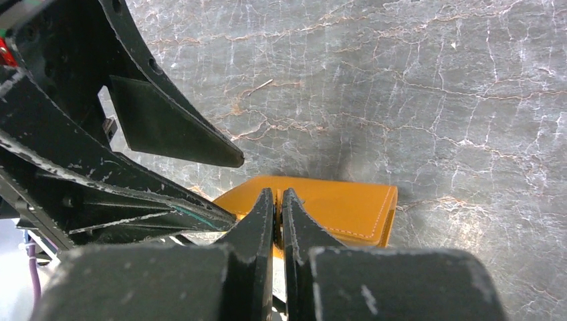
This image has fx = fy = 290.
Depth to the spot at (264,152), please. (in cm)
25.5 cm.
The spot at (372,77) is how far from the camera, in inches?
Estimated at 8.6 in.
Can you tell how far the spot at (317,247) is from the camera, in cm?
Depth: 7.8 cm.
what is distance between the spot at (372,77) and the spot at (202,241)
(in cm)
My estimate is 21.0 cm.
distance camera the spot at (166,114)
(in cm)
It's roughly 16.6 cm from the lens.
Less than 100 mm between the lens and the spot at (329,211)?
no
